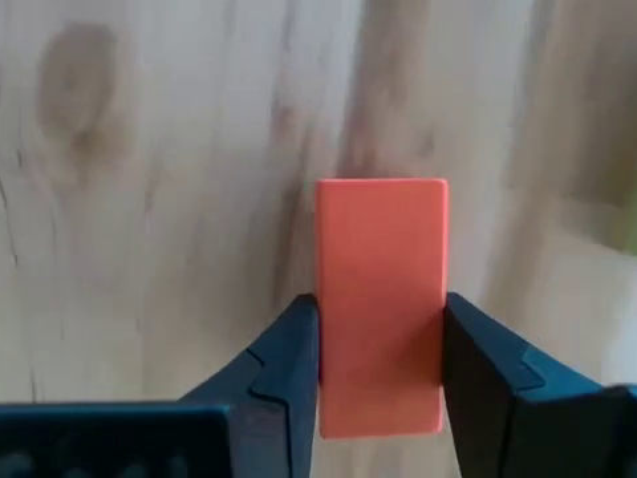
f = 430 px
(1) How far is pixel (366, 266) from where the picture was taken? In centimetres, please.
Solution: 9.5 cm
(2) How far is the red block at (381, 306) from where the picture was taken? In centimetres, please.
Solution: 9.5 cm
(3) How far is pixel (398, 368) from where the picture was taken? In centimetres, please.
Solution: 9.7 cm
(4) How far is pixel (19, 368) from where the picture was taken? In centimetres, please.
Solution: 11.8 cm
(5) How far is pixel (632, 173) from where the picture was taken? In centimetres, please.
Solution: 11.8 cm
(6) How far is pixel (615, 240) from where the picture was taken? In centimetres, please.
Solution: 12.1 cm
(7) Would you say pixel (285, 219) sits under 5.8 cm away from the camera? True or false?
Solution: False
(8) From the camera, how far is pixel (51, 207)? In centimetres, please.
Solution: 11.2 cm
